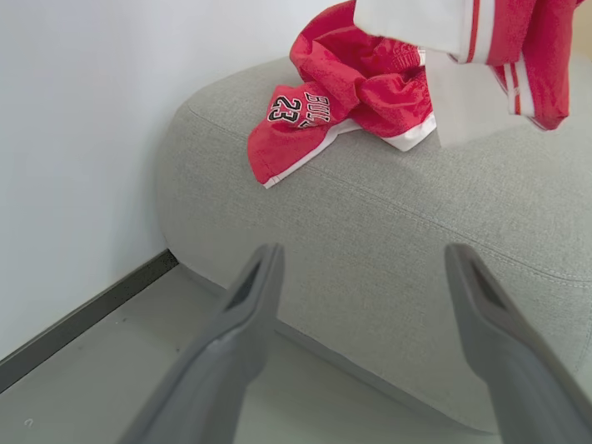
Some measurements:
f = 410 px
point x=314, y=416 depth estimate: 55.3 centimetres.
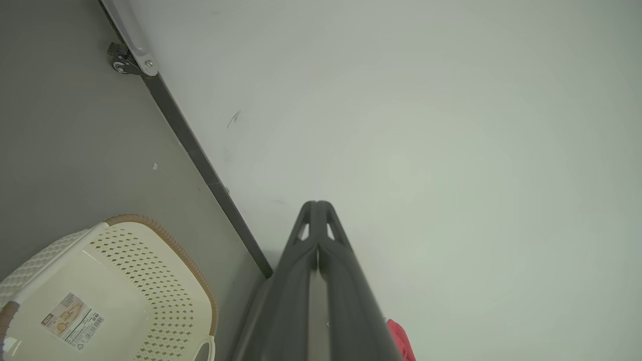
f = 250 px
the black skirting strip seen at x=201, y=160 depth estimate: 65.7 centimetres.
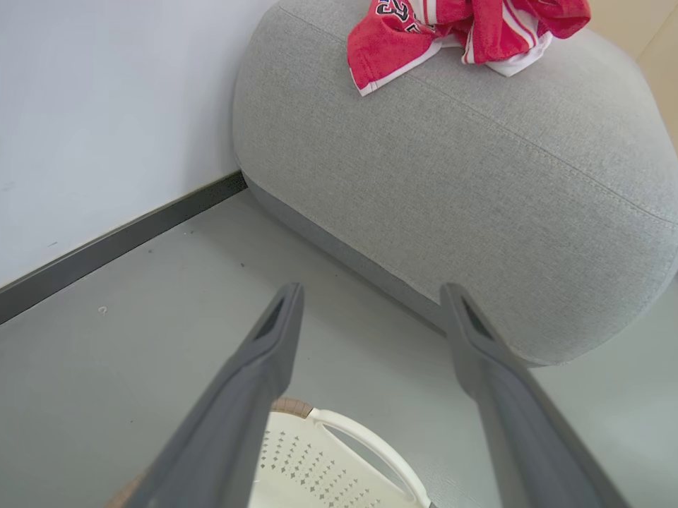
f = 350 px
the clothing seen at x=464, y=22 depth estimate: 31.2 centimetres.
